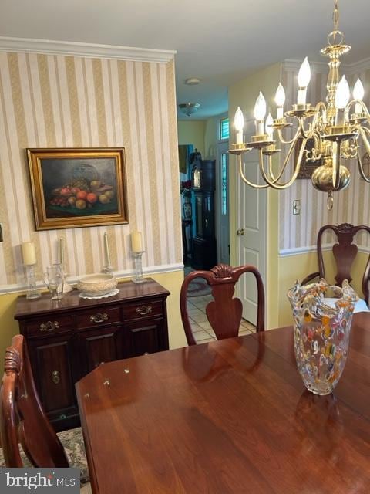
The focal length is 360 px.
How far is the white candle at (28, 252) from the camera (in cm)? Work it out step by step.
Opposite edges: (27, 241), (30, 266)
Real span ≈ 16.9 cm
Span in the image = √((30 - 27)² + (266 - 241)²) = 25 px
Distance = focal length · real span / span in the image = 360 · 16.9 / 25 = 243.4 cm
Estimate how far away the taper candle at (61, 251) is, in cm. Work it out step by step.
Opposite edges: (61, 237), (61, 265)
Real span ≈ 20.7 cm
Span in the image = 265 - 237 = 28 px
Distance = focal length · real span / span in the image = 360 · 20.7 / 28 = 266.1 cm
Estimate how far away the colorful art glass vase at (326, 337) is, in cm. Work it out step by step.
Opposite edges: (319, 280), (331, 392)
Real span ≈ 39.0 cm
Span in the image = √((331 - 319)² + (392 - 280)²) = 113 px
Distance = focal length · real span / span in the image = 360 · 39.0 / 113 = 124.2 cm
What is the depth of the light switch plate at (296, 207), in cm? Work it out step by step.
Opposite edges: (296, 199), (296, 215)
Real span ≈ 15.0 cm
Span in the image = 215 - 199 = 16 px
Distance = focal length · real span / span in the image = 360 · 15.0 / 16 = 337.5 cm
